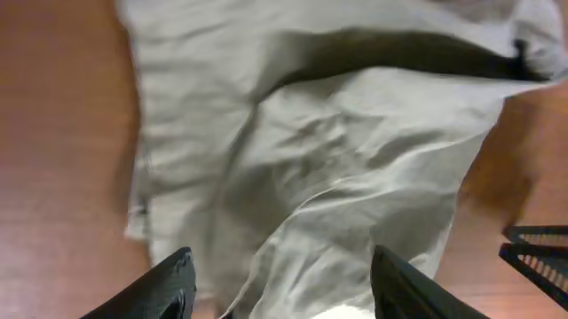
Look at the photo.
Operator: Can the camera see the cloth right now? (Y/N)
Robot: Y
